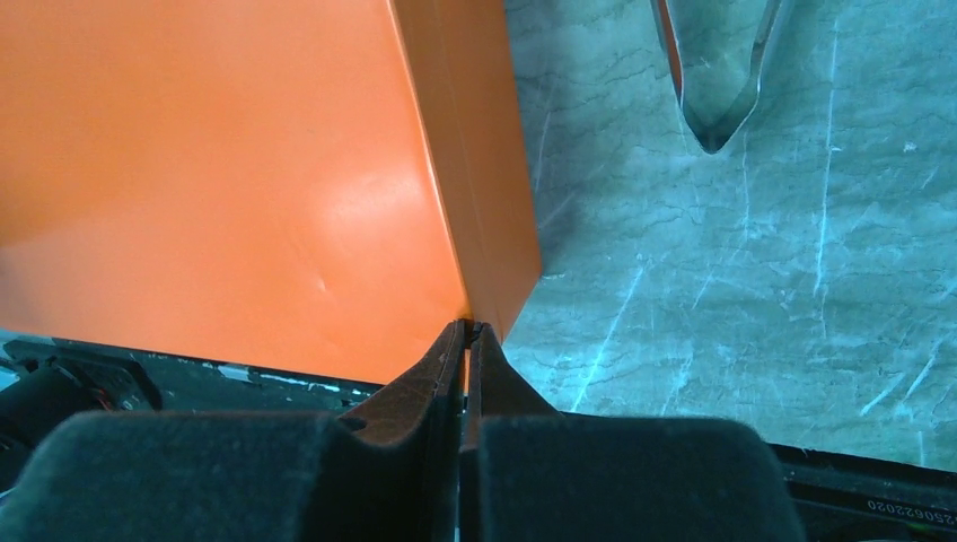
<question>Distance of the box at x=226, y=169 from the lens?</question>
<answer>The camera is 16.7 centimeters from the box at x=226, y=169.</answer>
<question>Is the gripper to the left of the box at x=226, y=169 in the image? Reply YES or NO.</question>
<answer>NO</answer>
